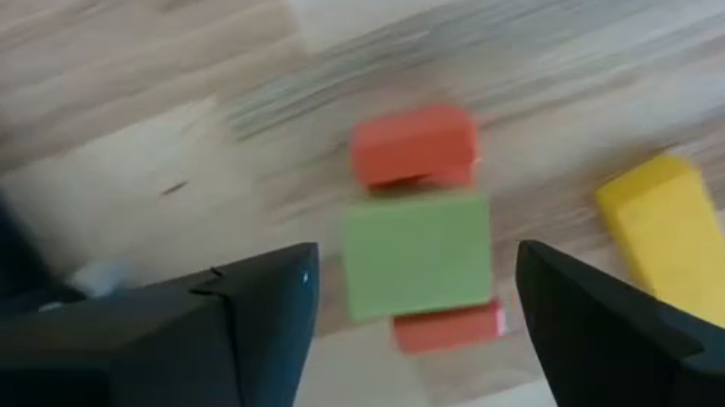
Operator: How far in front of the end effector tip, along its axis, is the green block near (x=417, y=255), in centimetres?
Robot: Roughly 0.9 centimetres ahead of the tips.
